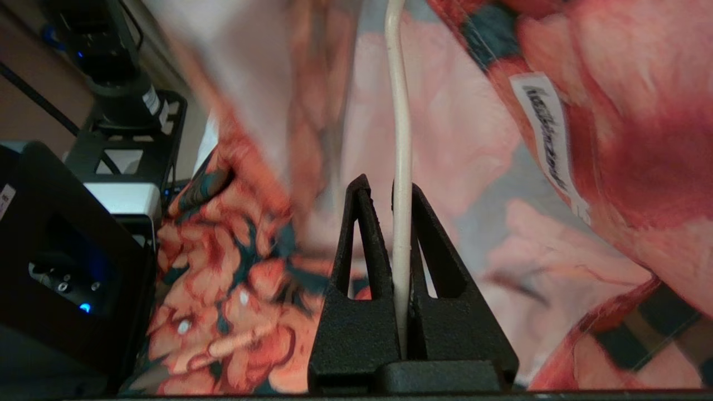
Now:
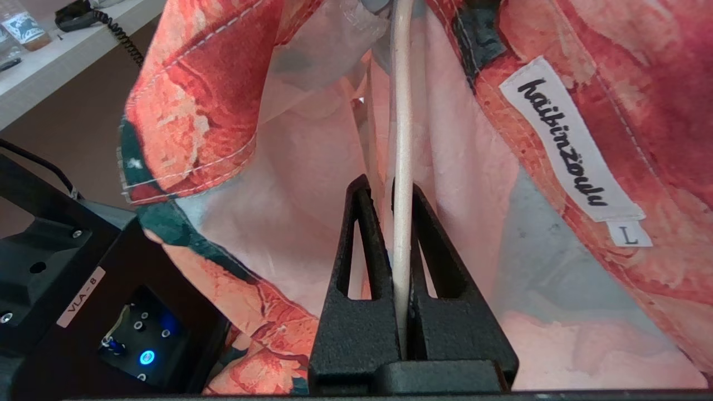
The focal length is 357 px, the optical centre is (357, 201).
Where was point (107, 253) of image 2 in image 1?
[12, 175]
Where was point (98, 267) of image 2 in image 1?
[7, 185]
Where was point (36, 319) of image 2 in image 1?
out of view
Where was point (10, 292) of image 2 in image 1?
out of view
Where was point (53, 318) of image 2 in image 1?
out of view
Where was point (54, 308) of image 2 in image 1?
out of view
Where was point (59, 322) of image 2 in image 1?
out of view
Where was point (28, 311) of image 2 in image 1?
out of view
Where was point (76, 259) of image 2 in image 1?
out of view
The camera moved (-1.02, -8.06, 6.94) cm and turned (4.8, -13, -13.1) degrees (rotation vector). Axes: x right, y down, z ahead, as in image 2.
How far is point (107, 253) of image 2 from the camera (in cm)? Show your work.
In image 1: (12, 175)
Lens distortion: small
Without the rotation = (12, 175) rotated by (-4.8, 13, 13.1) degrees = (153, 150)
Shift in y = 150 - 253 = -103 px
Pixels from centre = 150 - 201 = -51 px
Depth = (focal length · move down - pixels from centre · move ahead) / shift = (357 · (-8.06) - (-51) · 6.94) / (-103) = (-2877.42 - (-353.94)) / (-103) = -2523.48 / (-103) = 24.5 cm
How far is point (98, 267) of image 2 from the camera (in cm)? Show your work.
In image 1: (7, 185)
Lens distortion: small
Without the rotation = (7, 185) rotated by (-4.8, 13, 13.1) degrees = (147, 157)
Shift in y = 157 - 267 = -110 px
Pixels from centre = 157 - 201 = -44 px
Depth = (focal length · move down - pixels from centre · move ahead) / shift = (357 · (-8.06) - (-44) · 6.94) / (-110) = (-2877.42 - (-305.36)) / (-110) = -2572.06 / (-110) = 23.4 cm
